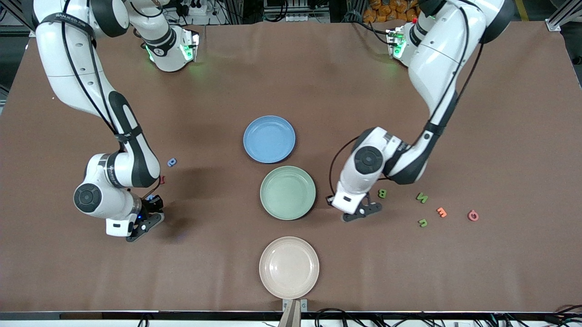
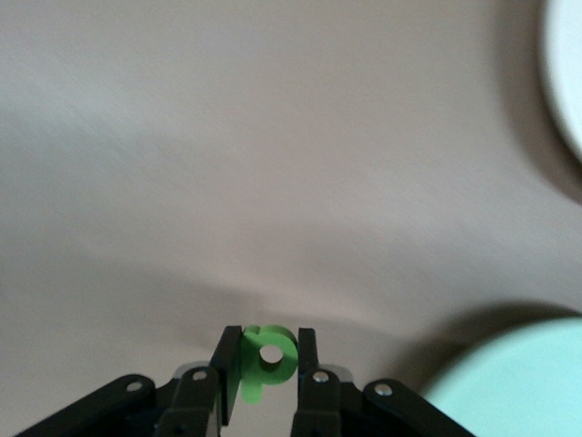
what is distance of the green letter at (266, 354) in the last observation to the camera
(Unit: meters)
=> 0.161 m.
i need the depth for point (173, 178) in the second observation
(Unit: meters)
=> 0.189 m.
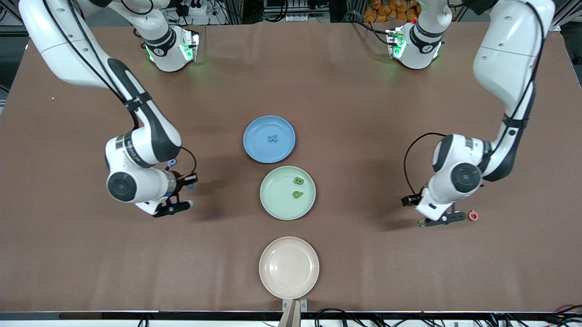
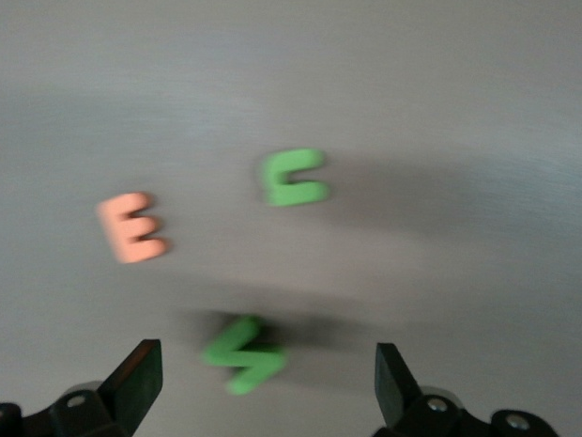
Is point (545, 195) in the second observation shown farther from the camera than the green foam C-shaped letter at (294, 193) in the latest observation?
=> Yep.
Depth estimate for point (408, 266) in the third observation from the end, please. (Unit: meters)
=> 0.199 m.
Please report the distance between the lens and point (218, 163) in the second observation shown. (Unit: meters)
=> 0.190 m.
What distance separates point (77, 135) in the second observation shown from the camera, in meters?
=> 0.185 m.
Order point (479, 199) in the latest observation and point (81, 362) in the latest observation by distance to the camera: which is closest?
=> Point (479, 199) in the latest observation.
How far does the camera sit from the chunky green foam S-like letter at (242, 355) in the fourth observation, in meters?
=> 0.173 m.
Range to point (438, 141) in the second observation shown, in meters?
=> 0.195 m.
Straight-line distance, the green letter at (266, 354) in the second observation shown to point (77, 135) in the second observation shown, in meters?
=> 0.144 m.
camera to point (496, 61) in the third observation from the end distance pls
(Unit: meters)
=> 0.194 m.
